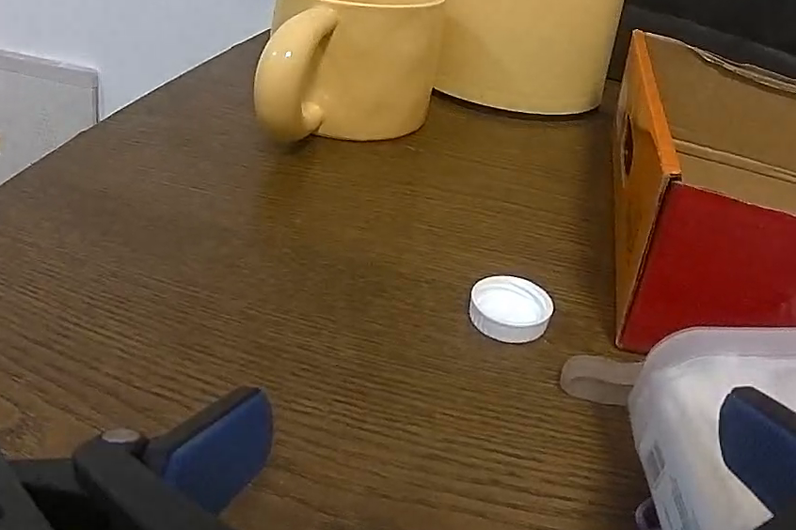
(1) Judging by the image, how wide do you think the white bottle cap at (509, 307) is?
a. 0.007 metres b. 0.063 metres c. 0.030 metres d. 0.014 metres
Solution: c.
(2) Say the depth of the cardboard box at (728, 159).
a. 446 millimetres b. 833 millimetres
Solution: a.
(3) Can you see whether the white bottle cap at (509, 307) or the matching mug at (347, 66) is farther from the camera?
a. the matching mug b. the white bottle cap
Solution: a.
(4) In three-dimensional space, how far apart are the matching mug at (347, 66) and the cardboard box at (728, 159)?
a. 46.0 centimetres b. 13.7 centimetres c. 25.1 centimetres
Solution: c.
